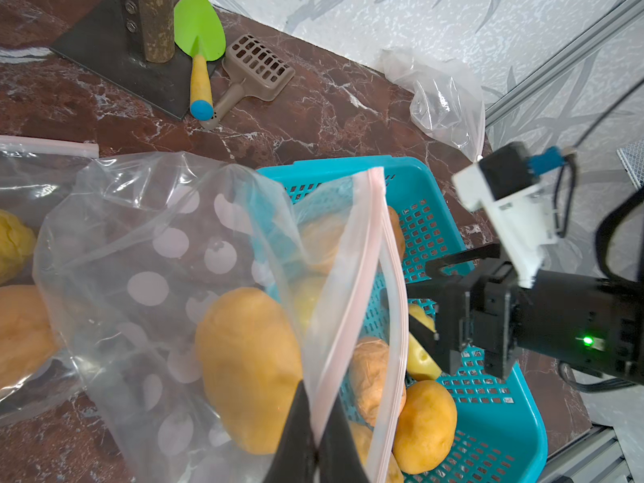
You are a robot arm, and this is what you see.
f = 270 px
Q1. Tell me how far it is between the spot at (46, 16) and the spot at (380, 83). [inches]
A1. About 20.4 in.

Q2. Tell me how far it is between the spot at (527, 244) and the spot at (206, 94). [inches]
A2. About 13.8 in.

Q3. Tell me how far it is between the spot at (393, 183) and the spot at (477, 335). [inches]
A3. About 8.5 in.

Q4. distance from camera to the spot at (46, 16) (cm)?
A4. About 29.8 cm.

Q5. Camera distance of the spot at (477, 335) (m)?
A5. About 0.196 m.

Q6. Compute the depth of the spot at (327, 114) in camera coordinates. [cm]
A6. About 46.3 cm.

